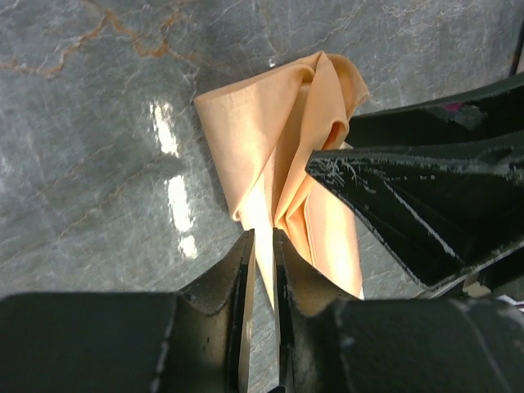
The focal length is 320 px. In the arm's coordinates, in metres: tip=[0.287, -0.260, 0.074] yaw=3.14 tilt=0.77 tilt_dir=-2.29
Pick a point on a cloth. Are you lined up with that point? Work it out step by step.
Cloth: pixel (264, 122)
Spot straight below the gripper: (207, 199)
Gap right in the image ≈ 0.025 m
Gap up in the image ≈ 0.048 m
Image right, in the arm's axes = (cos(yaw), sin(yaw)) = (cos(3.14), sin(3.14)) = (-1.000, 0.002)
Image up, in the arm's axes = (-sin(yaw), cos(yaw)) = (-0.002, -1.000)
Move = gap right × image right + gap up × image up = 0.025 × (-1.000, 0.002) + 0.048 × (-0.002, -1.000) = (-0.025, -0.048) m
New position = tip + move = (0.287, -0.260) + (-0.025, -0.048) = (0.262, -0.308) m
Length of the move = √((-0.025)² + (-0.048)²) = 0.054 m
Lined up (within 0.02 m)? 0.054 ≥ 0.02, so no
